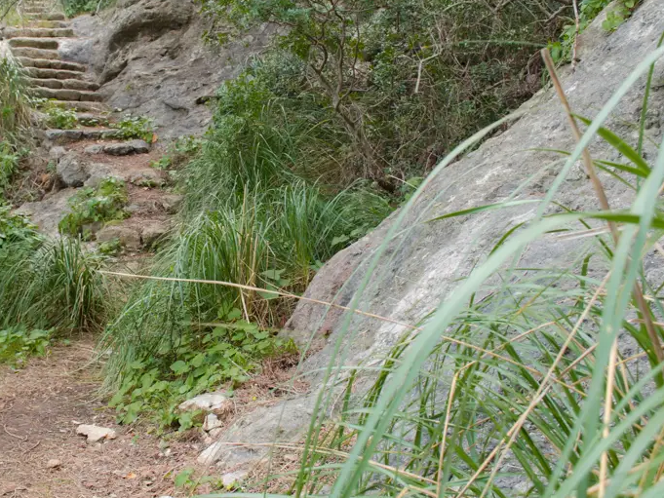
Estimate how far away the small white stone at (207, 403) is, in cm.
322.3
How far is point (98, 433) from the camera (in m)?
3.365
